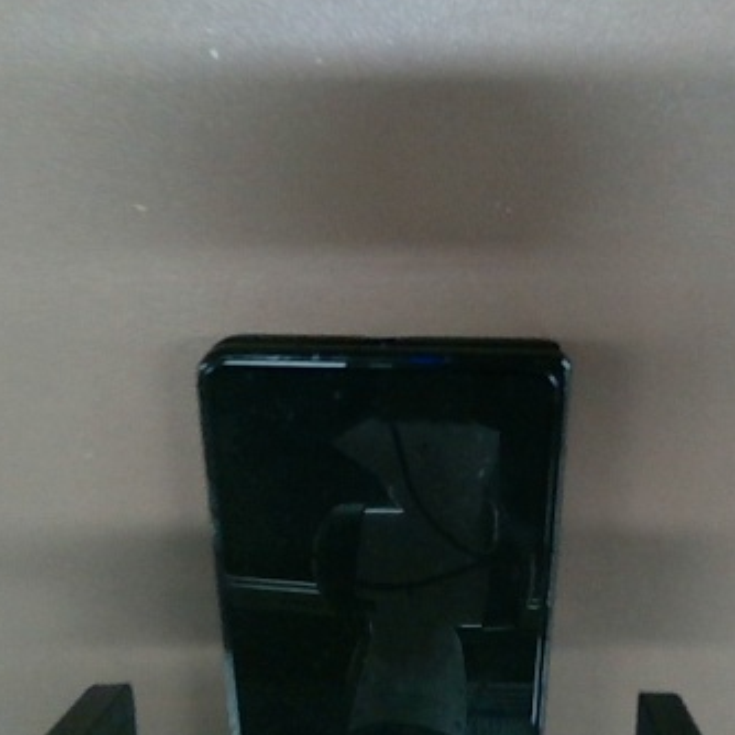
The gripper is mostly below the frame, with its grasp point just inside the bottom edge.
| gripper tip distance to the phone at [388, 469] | 5 centimeters |
